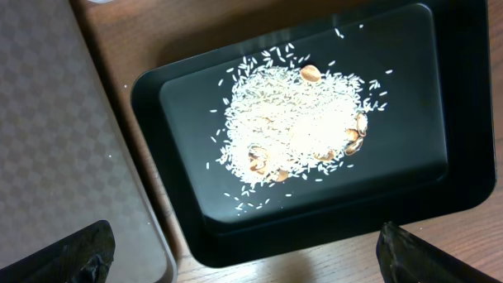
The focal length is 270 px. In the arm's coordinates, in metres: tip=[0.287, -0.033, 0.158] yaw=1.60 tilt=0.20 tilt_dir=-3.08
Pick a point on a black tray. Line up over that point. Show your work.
Black tray: at (421, 177)
Spot straight below the gripper: (244, 145)
Error right in the image ≈ 0.174 m
Error up in the image ≈ -0.032 m
Image right, in the arm's axes = (cos(yaw), sin(yaw)) = (cos(1.60), sin(1.60)) = (-0.029, 1.000)
Image up, in the arm's axes = (-sin(yaw), cos(yaw)) = (-1.000, -0.029)
Move = error right * image right + error up * image up = 0.174 * (-0.029, 1.000) + (-0.032) * (-1.000, -0.029) = (0.027, 0.175) m
New position = tip + move = (0.287, -0.033) + (0.027, 0.175) = (0.314, 0.142) m
Length of the move = sqrt(0.027^2 + 0.175^2) = 0.177 m
Lined up before moving (within 0.02 m)? 0.177 >= 0.02, so no
